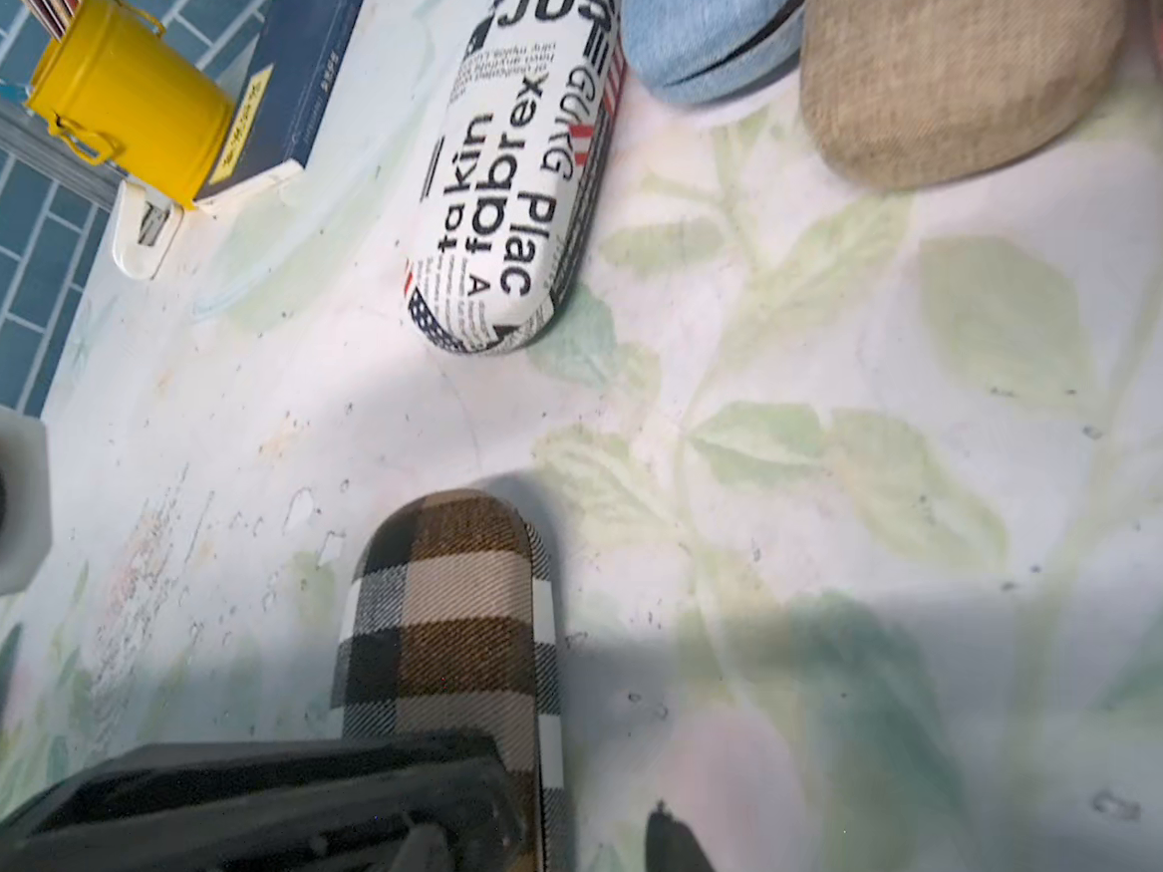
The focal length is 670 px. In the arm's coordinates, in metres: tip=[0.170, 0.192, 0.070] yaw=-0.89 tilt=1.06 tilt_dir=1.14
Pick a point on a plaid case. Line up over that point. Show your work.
Plaid case: pixel (445, 655)
Where the gripper would land: (735, 829)
Offset right in the picture ≈ -0.058 m
Offset up in the picture ≈ 0.035 m
Picture right, in the arm's axes = (cos(yaw), sin(yaw)) = (cos(-0.89), sin(-0.89)) = (0.629, -0.777)
Picture up, in the arm's axes = (-sin(yaw), cos(yaw)) = (0.777, 0.629)
Move = offset right * picture right + offset up * picture up = -0.058 * (0.629, -0.777) + 0.035 * (0.777, 0.629) = (-0.009, 0.067) m
Goal = tip + move = (0.170, 0.192) + (-0.009, 0.067) = (0.161, 0.259) m
Distance to move = sqrt((-0.009)^2 + 0.067^2) = 0.068 m
Lined up already (within 0.02 m)? 0.068 >= 0.02, so no
